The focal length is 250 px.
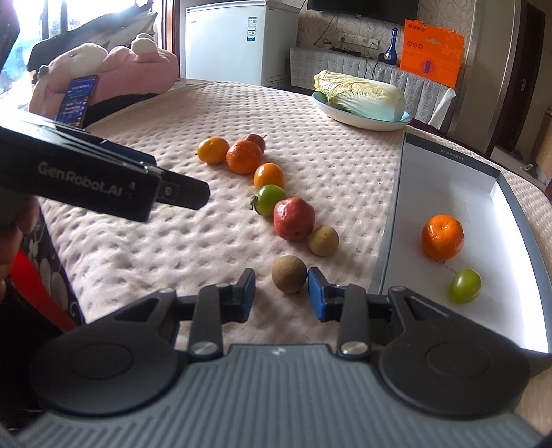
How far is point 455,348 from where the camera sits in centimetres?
4.7

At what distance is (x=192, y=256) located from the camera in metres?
0.186

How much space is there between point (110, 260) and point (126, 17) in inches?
55.55

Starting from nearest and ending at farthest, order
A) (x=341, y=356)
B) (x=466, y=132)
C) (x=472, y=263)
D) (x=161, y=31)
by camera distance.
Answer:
(x=341, y=356) < (x=472, y=263) < (x=466, y=132) < (x=161, y=31)

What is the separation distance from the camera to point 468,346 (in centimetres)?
4.6

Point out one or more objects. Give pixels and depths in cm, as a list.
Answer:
- green persimmon (271, 200): 21.7 cm
- longan (323, 240): 18.6 cm
- red fruit (294, 219): 19.2 cm
- grey box (390, 234): 15.9 cm
- small green fruit (465, 286): 14.8 cm
- phone (78, 98): 36.8 cm

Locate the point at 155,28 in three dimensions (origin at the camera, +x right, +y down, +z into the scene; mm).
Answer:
(-1132, -1674, 1680)

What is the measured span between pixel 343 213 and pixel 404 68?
5.464ft

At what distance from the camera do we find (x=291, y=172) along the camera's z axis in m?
0.292

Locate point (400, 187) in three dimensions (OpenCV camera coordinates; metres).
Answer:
(0.144, -0.029, 0.282)

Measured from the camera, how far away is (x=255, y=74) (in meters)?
1.691

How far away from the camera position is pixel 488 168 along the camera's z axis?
286 mm

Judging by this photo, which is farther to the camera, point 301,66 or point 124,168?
point 301,66

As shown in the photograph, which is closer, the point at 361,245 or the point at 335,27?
the point at 361,245

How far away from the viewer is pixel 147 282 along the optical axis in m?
0.157

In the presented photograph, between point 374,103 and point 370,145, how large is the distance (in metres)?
0.101

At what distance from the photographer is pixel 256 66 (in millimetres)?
1648

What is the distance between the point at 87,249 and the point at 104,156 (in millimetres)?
140
